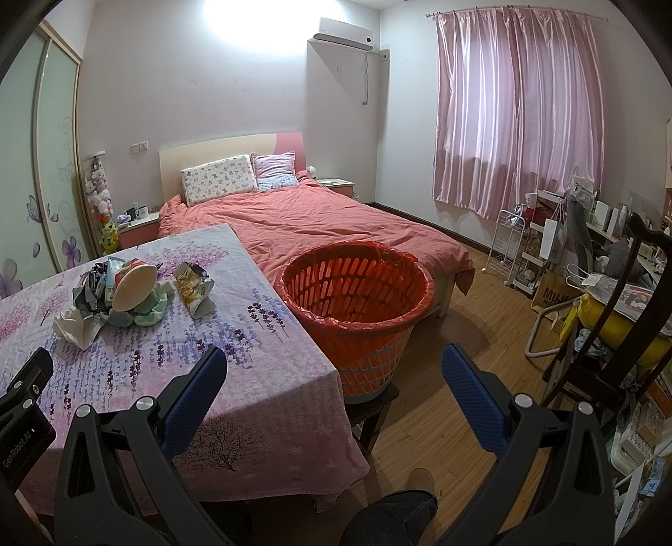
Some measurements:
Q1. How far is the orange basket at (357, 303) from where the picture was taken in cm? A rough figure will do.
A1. About 60 cm from the camera.

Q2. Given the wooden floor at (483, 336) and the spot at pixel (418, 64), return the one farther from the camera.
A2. My answer is the spot at pixel (418, 64).

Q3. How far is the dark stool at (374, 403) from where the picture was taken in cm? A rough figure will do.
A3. Depth: 49 cm.

